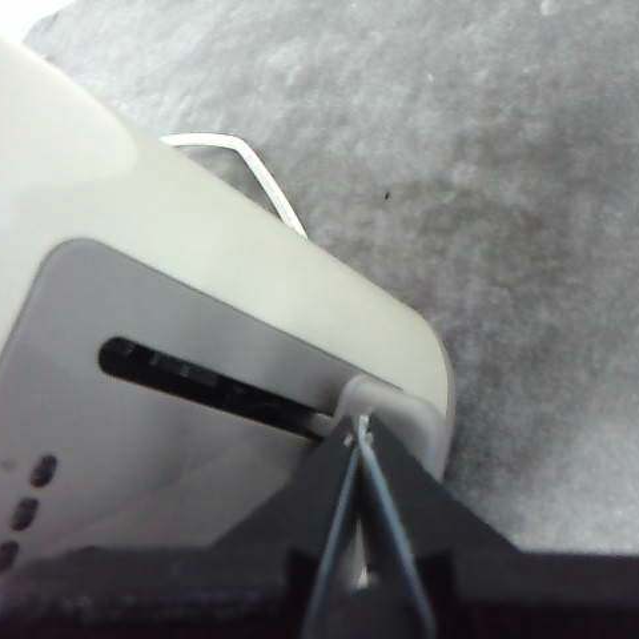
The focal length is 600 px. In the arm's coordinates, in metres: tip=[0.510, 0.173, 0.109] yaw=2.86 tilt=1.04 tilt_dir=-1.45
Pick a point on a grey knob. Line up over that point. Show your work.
Grey knob: at (393, 409)
Where the gripper would land: (519, 536)
Offset right in the picture ≈ -0.007 m
Offset up in the picture ≈ 0.021 m
Picture right, in the arm's axes = (cos(yaw), sin(yaw)) = (cos(2.86), sin(2.86)) = (-0.961, 0.278)
Picture up, in the arm's axes = (-sin(yaw), cos(yaw)) = (-0.278, -0.961)
Move = offset right × picture right + offset up × picture up = -0.007 × (-0.961, 0.278) + 0.021 × (-0.278, -0.961) = (0.001, -0.022) m
New position = tip + move = (0.510, 0.173) + (0.001, -0.022) = (0.511, 0.151) m
Length of the move = √(0.001² + (-0.022)²) = 0.022 m
Already lined up (within 0.02 m)? 0.022 ≥ 0.02, so no
